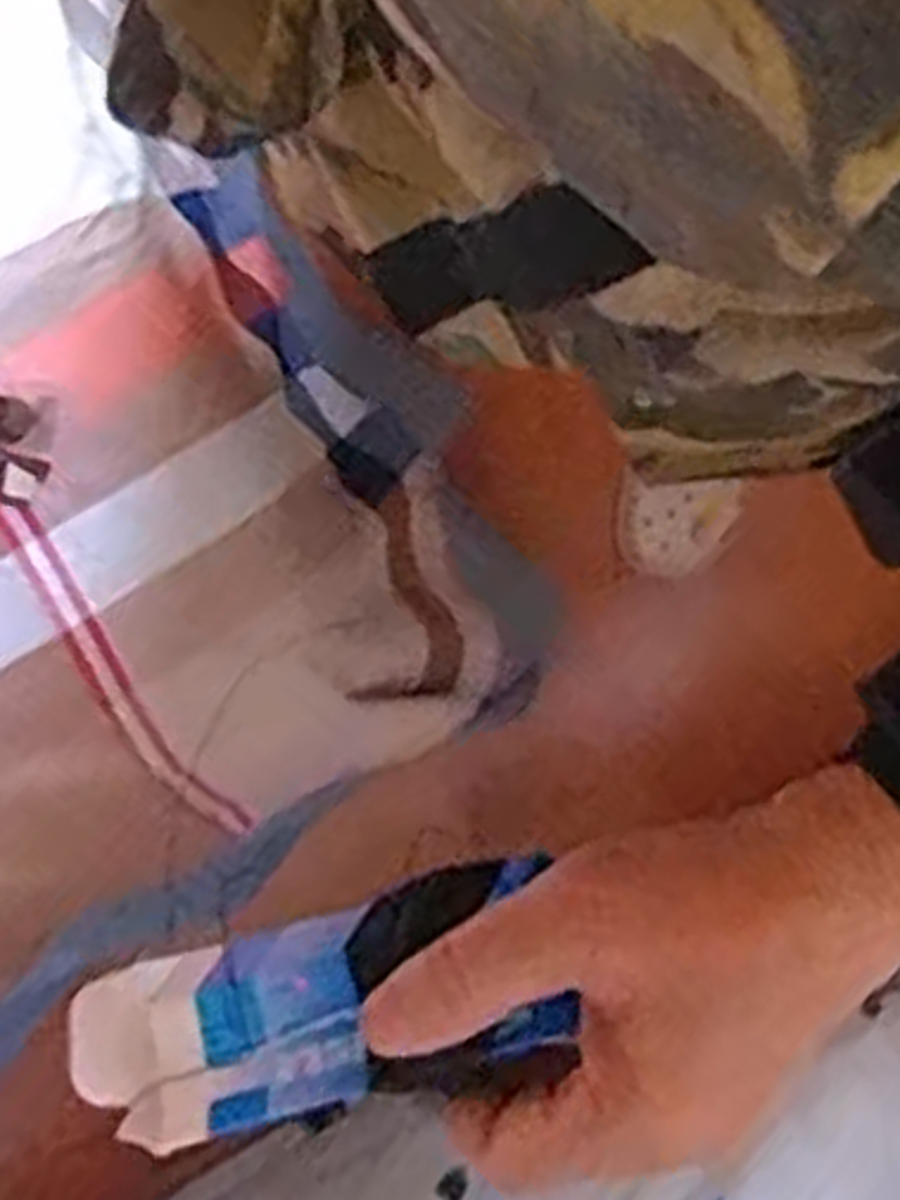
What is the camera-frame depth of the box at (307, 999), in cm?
37.7
